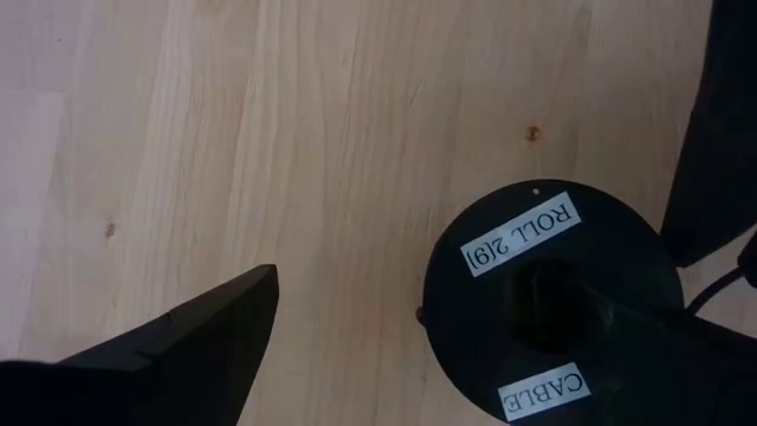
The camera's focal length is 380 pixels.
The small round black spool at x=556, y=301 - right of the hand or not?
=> yes
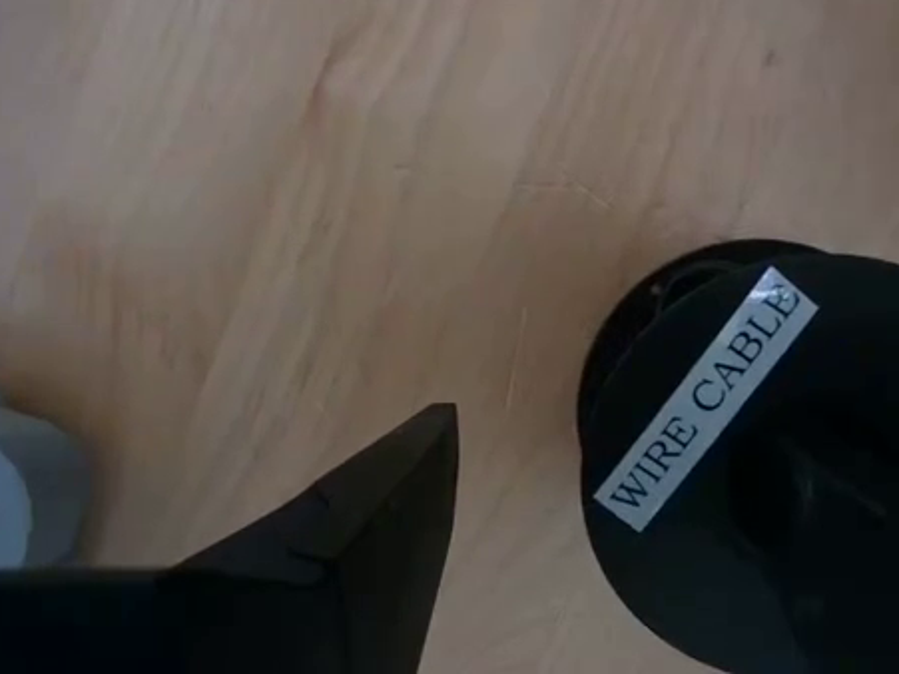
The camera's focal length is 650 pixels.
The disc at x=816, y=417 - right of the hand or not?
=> yes
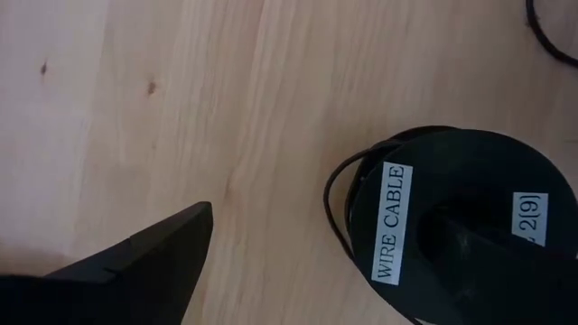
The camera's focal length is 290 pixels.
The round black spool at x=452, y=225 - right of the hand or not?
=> yes
